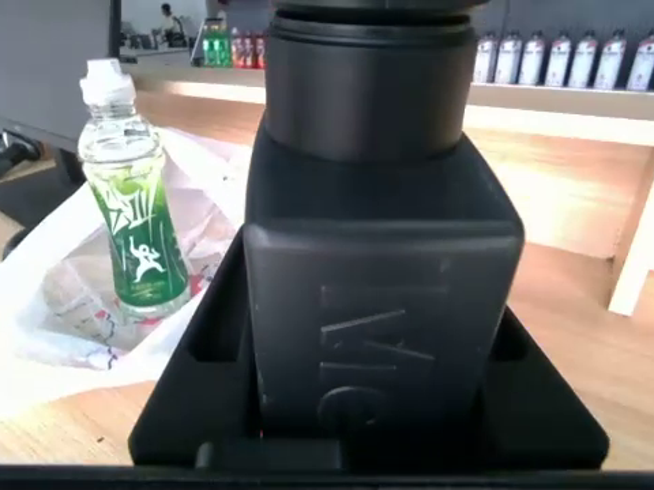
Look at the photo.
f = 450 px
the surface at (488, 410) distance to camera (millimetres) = 71
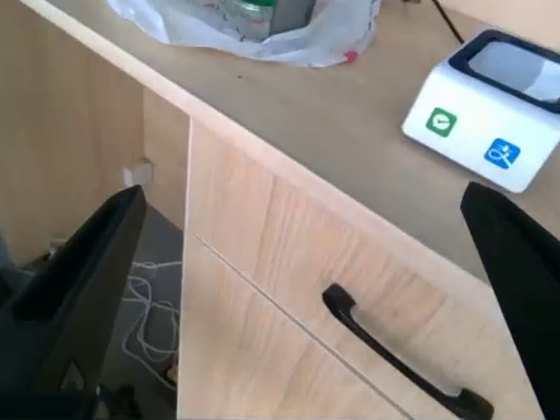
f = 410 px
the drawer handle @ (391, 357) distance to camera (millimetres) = 300
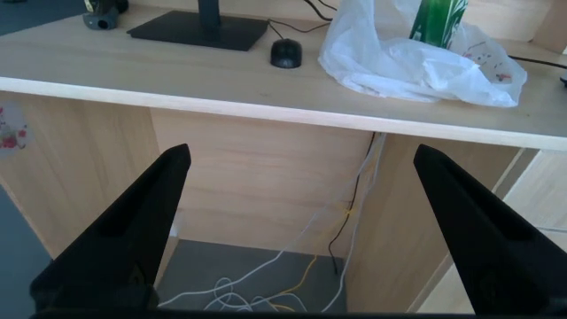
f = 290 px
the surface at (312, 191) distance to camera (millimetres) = 1006
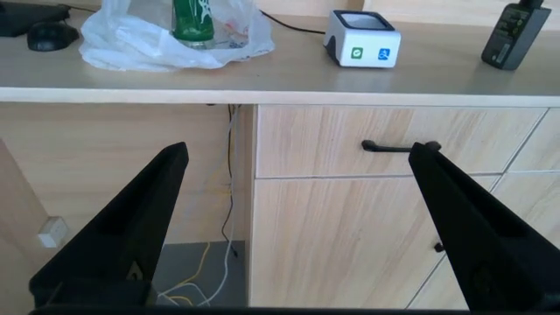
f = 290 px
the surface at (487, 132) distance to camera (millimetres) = 471
